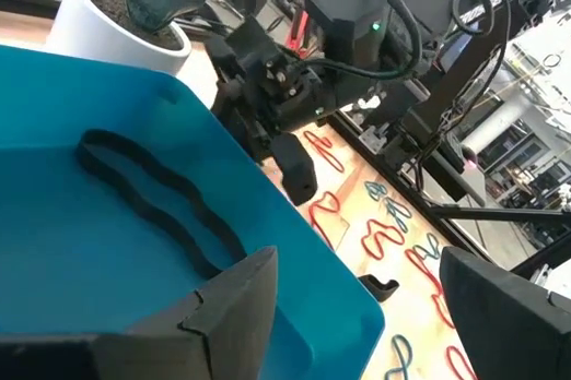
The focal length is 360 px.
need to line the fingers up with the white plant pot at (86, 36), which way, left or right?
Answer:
Looks like left.
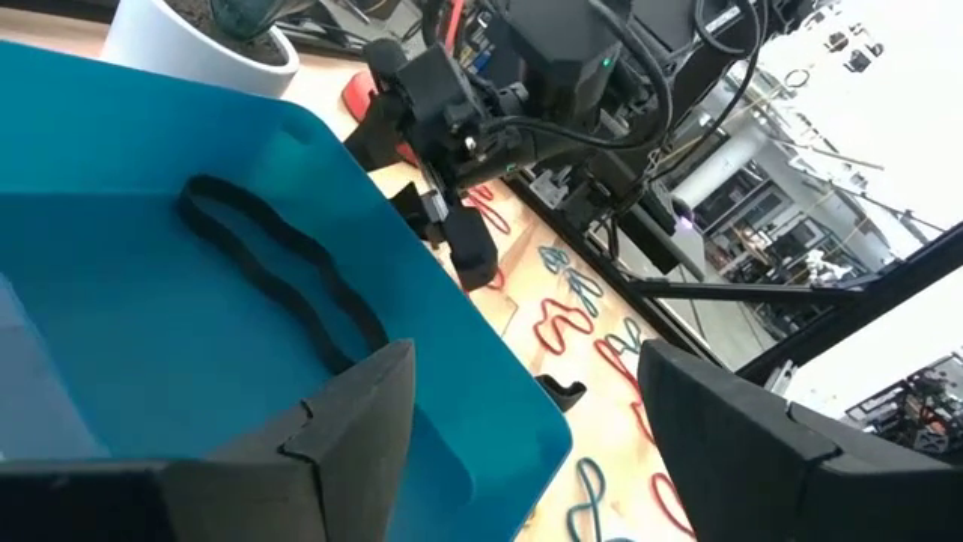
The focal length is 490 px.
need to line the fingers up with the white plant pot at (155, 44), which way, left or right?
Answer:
Looks like left.
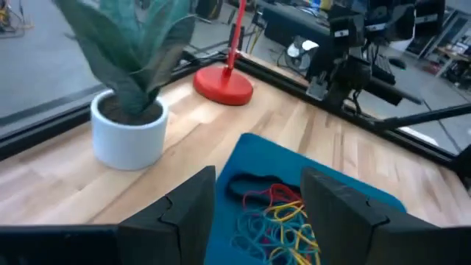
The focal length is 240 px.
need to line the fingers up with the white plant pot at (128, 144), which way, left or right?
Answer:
Looks like left.
